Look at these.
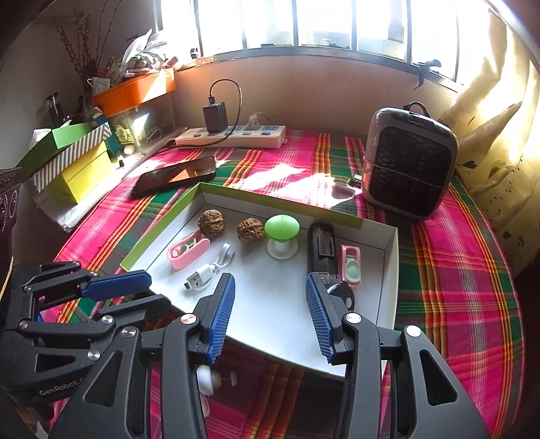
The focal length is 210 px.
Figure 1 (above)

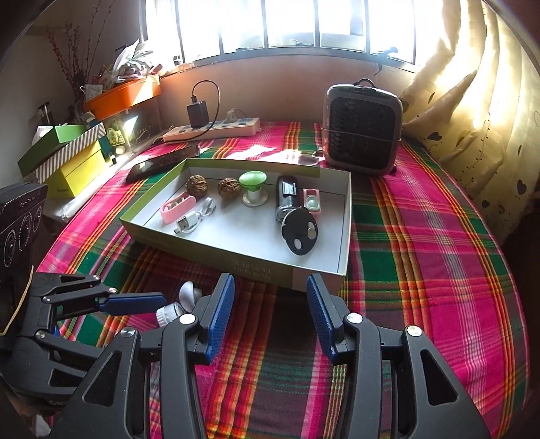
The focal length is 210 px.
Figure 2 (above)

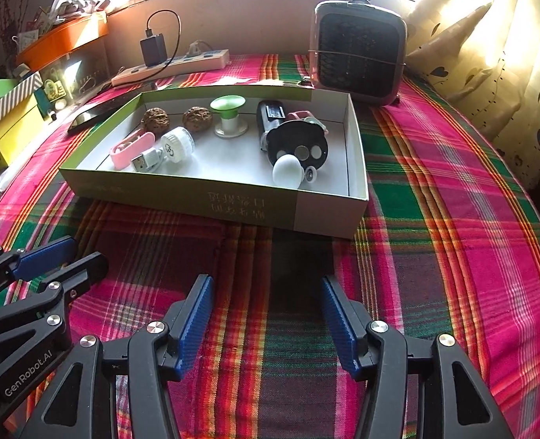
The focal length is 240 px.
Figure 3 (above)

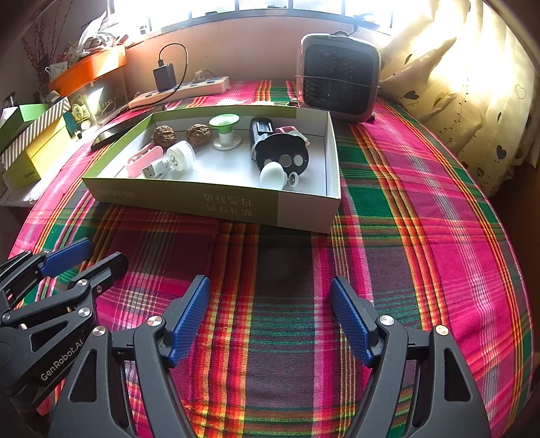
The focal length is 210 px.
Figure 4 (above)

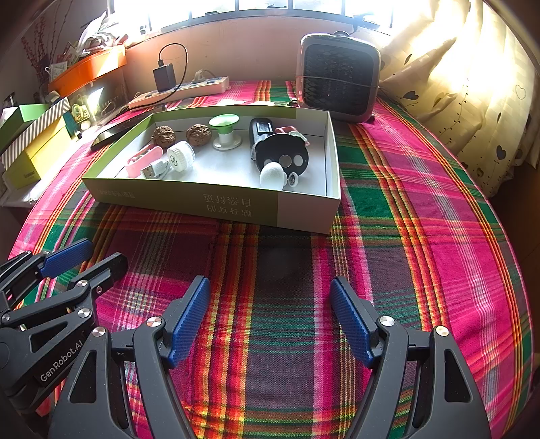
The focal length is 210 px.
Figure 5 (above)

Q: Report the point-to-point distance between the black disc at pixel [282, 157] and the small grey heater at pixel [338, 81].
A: 0.170m
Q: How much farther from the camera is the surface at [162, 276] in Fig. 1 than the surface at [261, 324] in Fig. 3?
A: 0.082m
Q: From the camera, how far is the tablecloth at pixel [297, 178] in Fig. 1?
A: 0.309m
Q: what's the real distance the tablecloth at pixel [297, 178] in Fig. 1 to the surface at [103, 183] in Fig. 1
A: 0.450m
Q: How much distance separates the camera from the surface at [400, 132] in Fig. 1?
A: 0.176m
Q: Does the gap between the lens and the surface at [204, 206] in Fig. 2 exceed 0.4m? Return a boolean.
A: False
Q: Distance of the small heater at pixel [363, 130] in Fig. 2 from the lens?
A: 0.243m
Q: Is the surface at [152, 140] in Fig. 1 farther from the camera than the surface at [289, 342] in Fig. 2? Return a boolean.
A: True
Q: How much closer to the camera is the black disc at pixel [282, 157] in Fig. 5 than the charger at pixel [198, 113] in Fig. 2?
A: 0.276m
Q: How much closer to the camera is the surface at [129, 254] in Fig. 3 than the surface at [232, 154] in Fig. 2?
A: 0.218m
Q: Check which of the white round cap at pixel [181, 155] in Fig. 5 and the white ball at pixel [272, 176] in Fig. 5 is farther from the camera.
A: The white round cap
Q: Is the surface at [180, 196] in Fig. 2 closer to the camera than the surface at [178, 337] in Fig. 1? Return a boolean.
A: False
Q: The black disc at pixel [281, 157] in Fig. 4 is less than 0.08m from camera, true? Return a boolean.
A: False
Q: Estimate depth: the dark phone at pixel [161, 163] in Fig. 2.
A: 0.352m
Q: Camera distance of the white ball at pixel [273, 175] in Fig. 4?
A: 0.151m
